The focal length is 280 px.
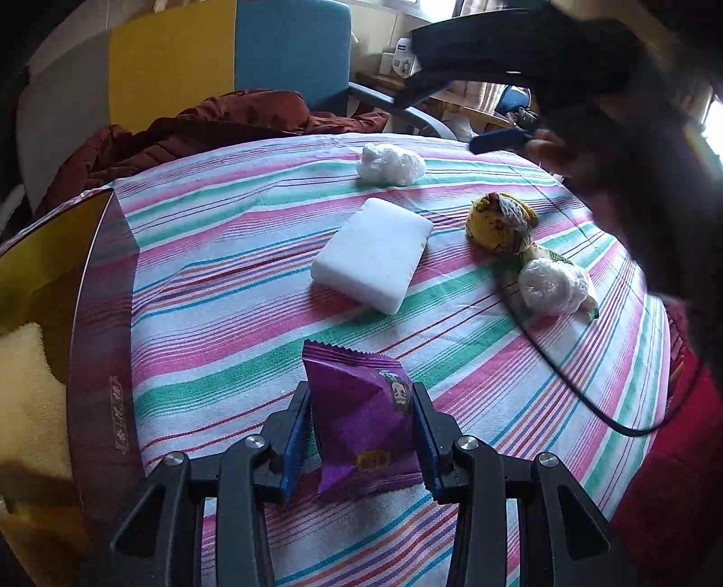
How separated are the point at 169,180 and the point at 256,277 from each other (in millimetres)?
186

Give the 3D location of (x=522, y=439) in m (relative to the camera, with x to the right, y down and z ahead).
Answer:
(0.095, 0.072, 0.130)

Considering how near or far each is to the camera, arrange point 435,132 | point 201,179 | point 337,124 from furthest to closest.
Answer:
1. point 435,132
2. point 337,124
3. point 201,179

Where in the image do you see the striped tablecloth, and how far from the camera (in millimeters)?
(204, 280), 154 millimeters

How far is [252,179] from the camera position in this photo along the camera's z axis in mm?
229

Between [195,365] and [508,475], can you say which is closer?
[508,475]

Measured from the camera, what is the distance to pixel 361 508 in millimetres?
100

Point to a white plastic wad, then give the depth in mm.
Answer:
[391, 164], 243 mm

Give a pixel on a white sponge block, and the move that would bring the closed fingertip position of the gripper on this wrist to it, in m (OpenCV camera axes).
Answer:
(373,253), offset (0.009, -0.073, 0.038)

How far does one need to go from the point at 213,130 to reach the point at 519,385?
0.48m

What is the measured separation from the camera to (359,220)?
0.19 meters

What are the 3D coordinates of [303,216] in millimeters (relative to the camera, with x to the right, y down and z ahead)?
(-45, -80, 209)

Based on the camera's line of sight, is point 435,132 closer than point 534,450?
No

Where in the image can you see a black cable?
(565, 379)

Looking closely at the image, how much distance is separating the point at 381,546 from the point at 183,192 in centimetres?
30.3

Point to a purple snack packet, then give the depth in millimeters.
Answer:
[362,420], 99 millimeters

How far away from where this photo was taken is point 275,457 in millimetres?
70

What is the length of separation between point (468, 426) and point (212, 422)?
12.9 cm

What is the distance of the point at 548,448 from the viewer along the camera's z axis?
0.13 m

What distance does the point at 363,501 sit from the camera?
0.334 feet

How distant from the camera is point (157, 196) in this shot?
19.8 cm

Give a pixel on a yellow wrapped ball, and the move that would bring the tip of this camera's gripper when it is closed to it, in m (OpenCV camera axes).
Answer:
(499, 219), offset (0.113, -0.112, 0.063)

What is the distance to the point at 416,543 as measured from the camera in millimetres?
91
